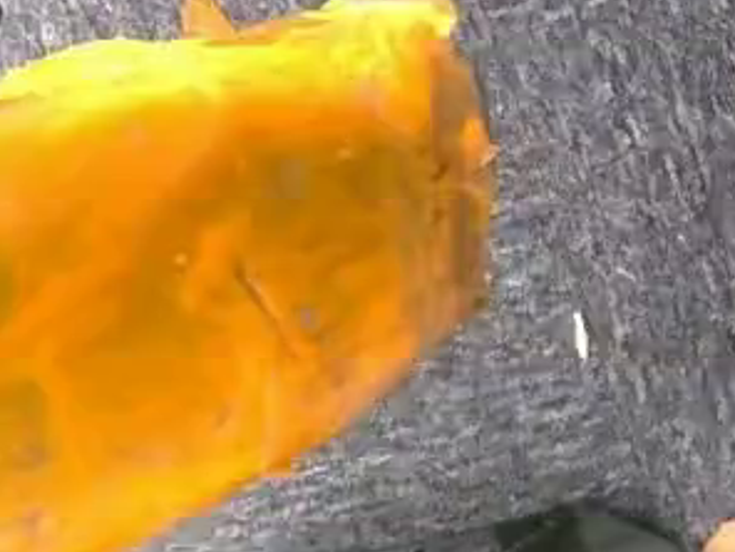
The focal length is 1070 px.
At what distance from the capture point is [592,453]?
58.3cm

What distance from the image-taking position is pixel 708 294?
0.573m

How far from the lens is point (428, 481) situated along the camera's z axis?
1.974ft

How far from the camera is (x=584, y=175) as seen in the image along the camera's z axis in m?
0.589

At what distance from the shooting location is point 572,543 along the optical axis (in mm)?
575

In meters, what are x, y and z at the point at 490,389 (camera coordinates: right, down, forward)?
(0.061, 0.061, 0.596)

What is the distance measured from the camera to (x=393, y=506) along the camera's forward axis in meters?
0.606

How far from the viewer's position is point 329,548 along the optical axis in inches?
24.17

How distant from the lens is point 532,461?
59.0cm

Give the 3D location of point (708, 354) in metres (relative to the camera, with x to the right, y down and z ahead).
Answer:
(0.162, 0.039, 0.572)

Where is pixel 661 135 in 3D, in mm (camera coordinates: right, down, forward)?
(143, -70, 580)

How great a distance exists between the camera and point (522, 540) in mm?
581
